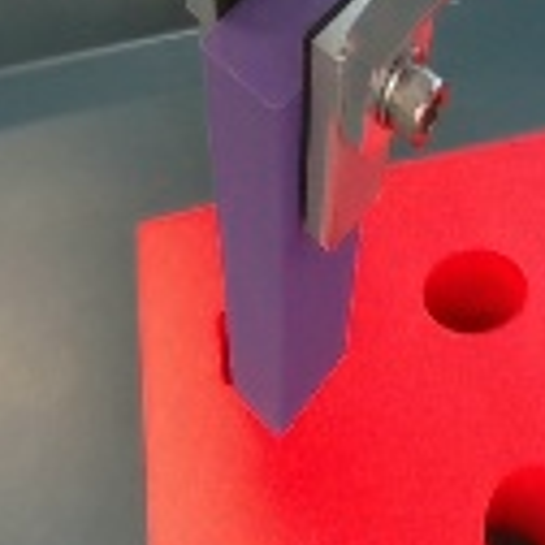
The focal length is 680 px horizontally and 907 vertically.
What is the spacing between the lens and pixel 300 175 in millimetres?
140

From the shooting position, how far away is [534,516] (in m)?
0.24

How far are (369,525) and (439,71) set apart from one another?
8.12 inches

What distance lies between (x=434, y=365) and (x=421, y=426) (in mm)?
18

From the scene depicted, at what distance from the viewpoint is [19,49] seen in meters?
0.37

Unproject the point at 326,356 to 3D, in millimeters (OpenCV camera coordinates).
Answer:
(16, 19, 200)

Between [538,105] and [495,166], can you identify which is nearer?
[495,166]

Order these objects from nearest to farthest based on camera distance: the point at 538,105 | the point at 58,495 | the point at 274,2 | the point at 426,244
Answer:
the point at 274,2 → the point at 426,244 → the point at 58,495 → the point at 538,105

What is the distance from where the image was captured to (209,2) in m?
0.13

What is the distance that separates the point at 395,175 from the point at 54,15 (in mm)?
207

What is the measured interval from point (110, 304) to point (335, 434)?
0.13 metres

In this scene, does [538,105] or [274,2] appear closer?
[274,2]

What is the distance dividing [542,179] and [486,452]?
0.09 metres

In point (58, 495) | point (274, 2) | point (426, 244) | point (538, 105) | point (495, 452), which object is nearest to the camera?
point (274, 2)

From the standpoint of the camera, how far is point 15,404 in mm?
291

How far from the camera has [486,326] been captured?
274 millimetres

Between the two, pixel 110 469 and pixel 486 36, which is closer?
pixel 110 469

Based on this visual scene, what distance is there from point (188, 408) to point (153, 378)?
0.052 feet

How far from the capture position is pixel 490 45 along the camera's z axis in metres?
0.36

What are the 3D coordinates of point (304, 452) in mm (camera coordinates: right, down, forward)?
(11, 45, 223)

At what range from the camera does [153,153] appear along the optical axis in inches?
13.55

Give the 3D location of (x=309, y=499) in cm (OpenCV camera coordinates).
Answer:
(1.2, 5.5, 21.6)

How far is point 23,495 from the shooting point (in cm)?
27.4
